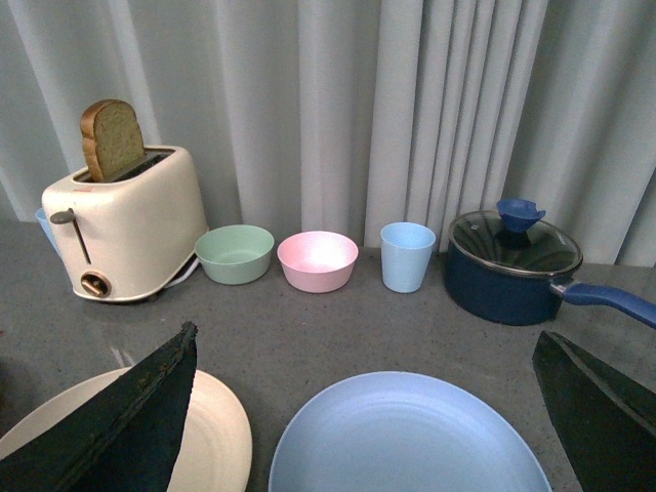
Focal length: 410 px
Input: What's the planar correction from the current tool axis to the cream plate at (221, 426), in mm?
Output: To center the cream plate at (221, 426) on the tool axis, the gripper moves 106 mm left and 256 mm down.
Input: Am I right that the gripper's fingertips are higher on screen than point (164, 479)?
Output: Yes.
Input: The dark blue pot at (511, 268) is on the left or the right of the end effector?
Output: Right.
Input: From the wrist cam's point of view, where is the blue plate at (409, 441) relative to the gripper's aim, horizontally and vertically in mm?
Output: Move the gripper 67 mm right and 274 mm down.
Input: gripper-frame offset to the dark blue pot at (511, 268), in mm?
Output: In the end effector's own frame, reaching the dark blue pot at (511, 268) takes a move of 211 mm right, 192 mm down and 336 mm forward.
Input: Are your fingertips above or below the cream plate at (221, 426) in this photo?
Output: The fingertips appear above the cream plate at (221, 426) in the photo.
